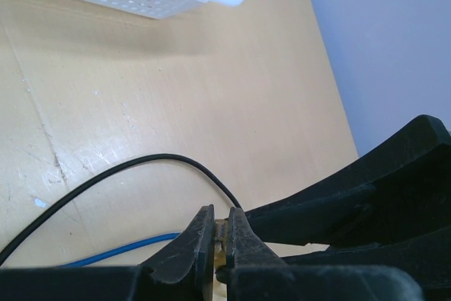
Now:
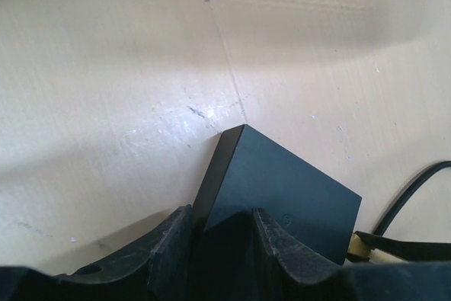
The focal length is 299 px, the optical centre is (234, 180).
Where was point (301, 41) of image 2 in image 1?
[84, 40]
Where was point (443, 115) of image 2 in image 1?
[229, 109]
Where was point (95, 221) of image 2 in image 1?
out of view
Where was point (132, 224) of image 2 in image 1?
out of view
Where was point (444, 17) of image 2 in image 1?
[226, 44]
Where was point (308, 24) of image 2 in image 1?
[92, 30]
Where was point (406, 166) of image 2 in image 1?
[192, 140]
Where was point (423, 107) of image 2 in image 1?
[209, 102]
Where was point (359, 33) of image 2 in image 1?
[142, 43]
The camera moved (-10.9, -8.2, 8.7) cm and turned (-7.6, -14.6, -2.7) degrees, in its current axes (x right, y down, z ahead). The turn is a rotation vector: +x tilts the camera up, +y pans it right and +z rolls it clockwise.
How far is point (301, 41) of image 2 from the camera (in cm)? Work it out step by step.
Same point in image 1: (84, 40)
Lens distortion: small
Corrected for the turn = (84, 40) rotated by (7.6, 14.6, 2.7) degrees = (170, -2)
Parallax in x = 170 - 301 = -131 px
Pixels from centre = 170 - 234 = -64 px
Depth = (focal length · move right - pixels from centre · move ahead) / parallax = (299 · (-10.9) - (-64) · 8.7) / (-131) = (-3259.1 - (-556.8)) / (-131) = -2702.3 / (-131) = 20.6 cm
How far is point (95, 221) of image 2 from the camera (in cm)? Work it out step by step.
Same point in image 1: out of view, so can't triangulate
Depth ≈ 13.9 cm
